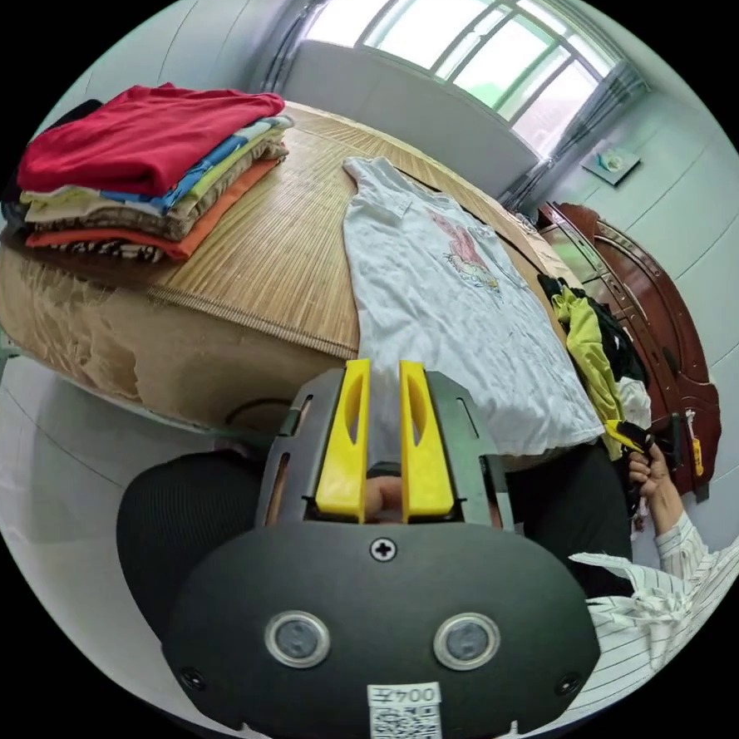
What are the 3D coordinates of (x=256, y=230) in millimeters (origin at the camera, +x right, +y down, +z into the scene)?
(-157, -188, 268)

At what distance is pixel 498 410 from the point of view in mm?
305

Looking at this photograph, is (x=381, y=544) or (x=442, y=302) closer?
(x=381, y=544)

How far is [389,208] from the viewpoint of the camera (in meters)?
0.466

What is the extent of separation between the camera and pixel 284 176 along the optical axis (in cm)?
37.6

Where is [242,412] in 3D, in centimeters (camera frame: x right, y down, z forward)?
(-16.4, 5.5, 27.5)

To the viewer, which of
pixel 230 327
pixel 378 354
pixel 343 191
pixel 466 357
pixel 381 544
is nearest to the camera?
pixel 381 544

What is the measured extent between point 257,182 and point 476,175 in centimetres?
281.2

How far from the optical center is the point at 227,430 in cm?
29.6

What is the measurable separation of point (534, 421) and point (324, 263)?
1.397 ft

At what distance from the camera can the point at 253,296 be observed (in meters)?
0.221

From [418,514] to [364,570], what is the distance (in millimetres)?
24

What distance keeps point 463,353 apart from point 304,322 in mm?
225

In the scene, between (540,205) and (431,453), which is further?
(540,205)

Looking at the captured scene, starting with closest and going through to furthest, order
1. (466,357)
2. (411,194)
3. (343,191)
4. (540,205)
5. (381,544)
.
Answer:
(381,544) < (466,357) < (343,191) < (411,194) < (540,205)

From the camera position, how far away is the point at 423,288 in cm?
36.2

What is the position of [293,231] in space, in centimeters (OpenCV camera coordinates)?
(-11.3, -19.8, 29.6)

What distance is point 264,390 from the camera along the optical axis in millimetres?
254

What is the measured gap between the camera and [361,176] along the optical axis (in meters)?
0.461

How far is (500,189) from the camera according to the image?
201.1 centimetres

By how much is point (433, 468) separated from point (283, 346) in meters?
0.191

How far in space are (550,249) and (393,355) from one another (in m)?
2.146

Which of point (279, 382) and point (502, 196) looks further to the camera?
point (502, 196)
